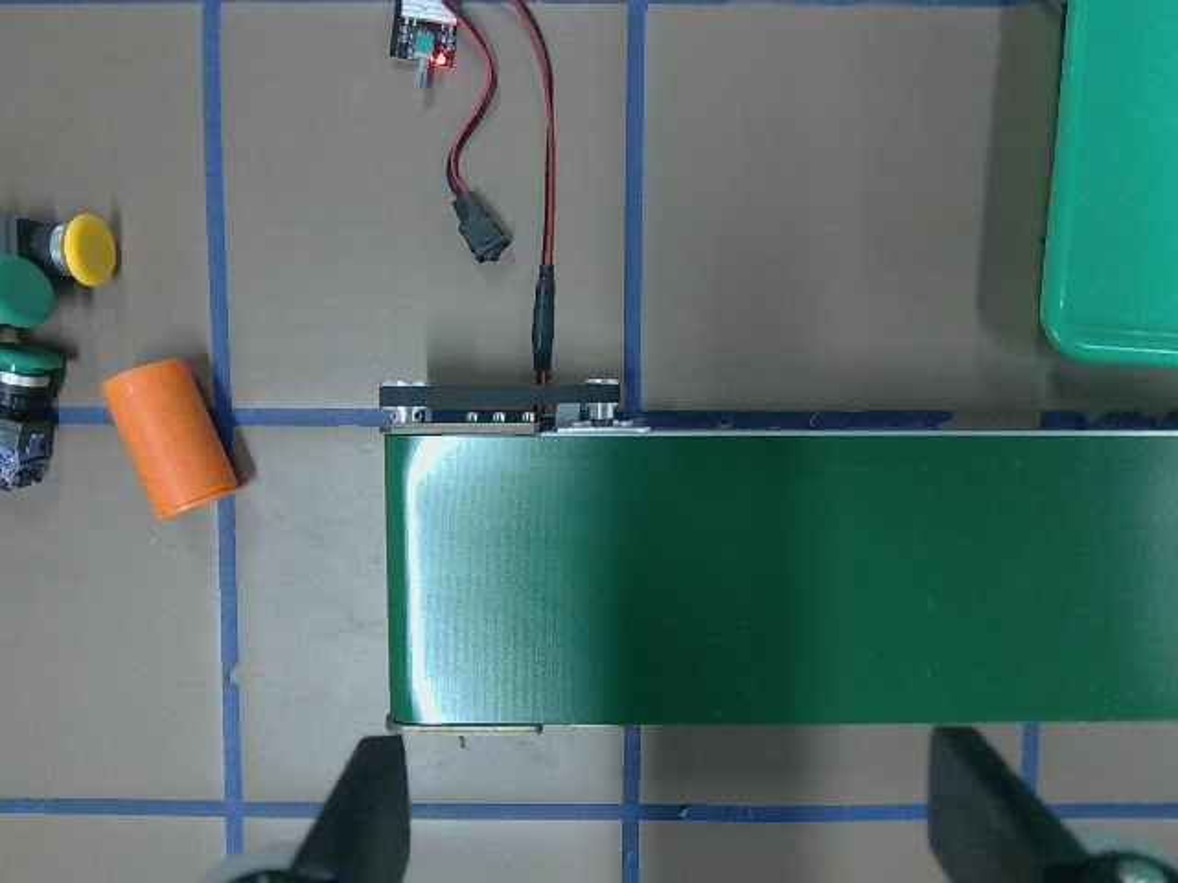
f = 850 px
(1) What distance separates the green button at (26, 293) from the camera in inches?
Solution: 17.8 inches.
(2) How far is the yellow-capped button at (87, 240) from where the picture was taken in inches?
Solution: 18.4 inches.
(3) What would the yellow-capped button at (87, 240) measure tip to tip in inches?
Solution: 1.5 inches.
